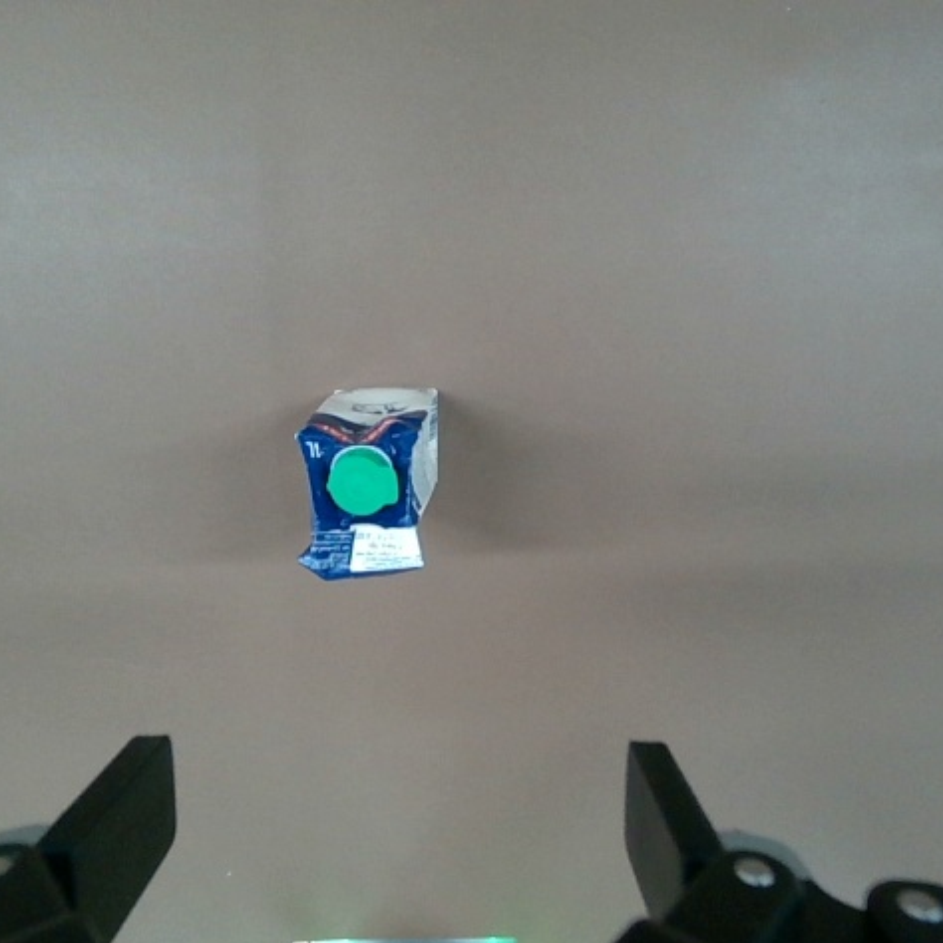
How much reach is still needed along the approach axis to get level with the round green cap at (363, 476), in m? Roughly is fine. That'd be 0.21 m.
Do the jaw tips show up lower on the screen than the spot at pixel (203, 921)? No.
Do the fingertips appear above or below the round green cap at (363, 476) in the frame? In the frame, the fingertips are below the round green cap at (363, 476).
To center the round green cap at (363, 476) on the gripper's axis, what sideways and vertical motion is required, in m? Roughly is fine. Translate 0.03 m to the left and 0.04 m up.
